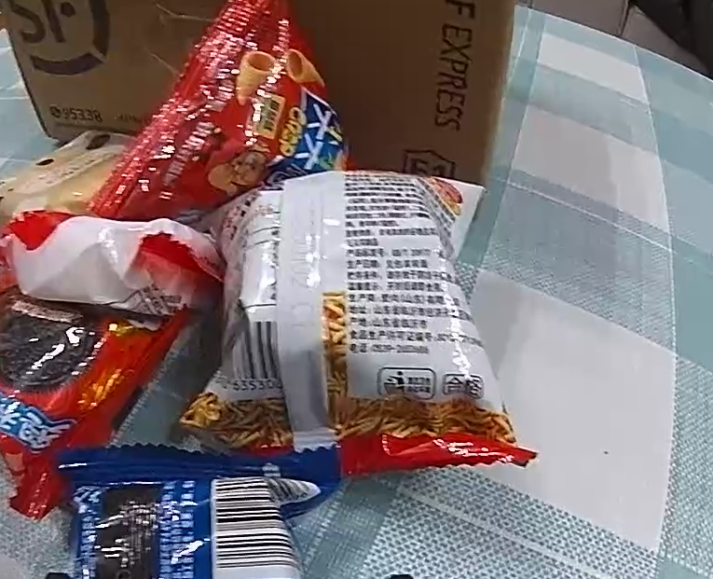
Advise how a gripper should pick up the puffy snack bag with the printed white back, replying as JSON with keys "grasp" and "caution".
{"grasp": "pinch a flat sealed edge of the bag", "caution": "use light force so the bag does not burst and the snacks inside are not crushed"}
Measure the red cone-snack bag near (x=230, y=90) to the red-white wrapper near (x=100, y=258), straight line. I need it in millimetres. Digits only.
59
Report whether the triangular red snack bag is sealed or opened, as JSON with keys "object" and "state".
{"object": "triangular red snack bag", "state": "sealed"}
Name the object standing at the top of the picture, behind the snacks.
a brown cardboard shipping box
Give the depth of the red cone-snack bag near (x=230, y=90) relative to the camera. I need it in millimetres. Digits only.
148
